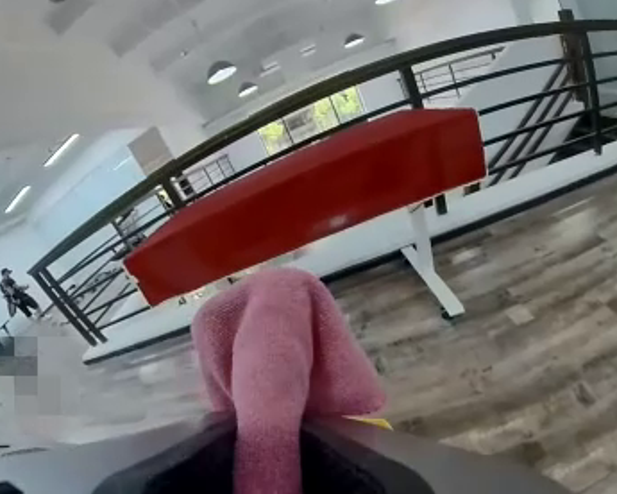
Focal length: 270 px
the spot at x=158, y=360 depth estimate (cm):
153.3
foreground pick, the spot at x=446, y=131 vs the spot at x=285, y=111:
spot at x=446, y=131
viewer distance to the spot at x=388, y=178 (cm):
74.5
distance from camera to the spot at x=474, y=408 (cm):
70.1
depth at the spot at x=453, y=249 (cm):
143.2
